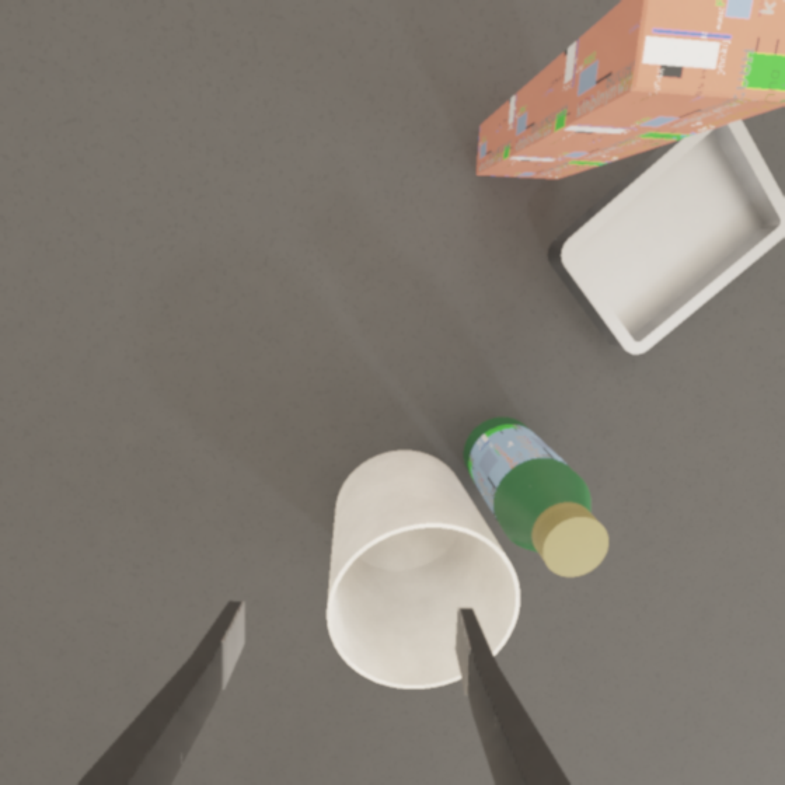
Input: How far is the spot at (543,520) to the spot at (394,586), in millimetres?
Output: 133
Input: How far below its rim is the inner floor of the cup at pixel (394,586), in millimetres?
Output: 90
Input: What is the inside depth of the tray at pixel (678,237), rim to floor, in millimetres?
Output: 12
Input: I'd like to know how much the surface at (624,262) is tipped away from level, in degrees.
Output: 0
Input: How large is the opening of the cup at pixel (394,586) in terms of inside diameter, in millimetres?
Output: 89
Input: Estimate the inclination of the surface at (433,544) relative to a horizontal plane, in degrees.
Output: 0
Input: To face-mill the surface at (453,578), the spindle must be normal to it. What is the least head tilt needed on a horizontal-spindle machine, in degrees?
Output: 2
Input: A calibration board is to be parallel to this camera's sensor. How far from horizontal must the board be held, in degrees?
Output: 17
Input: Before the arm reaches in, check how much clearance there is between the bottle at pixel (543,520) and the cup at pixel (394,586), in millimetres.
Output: 6
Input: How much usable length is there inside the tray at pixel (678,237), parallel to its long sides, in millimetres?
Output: 104
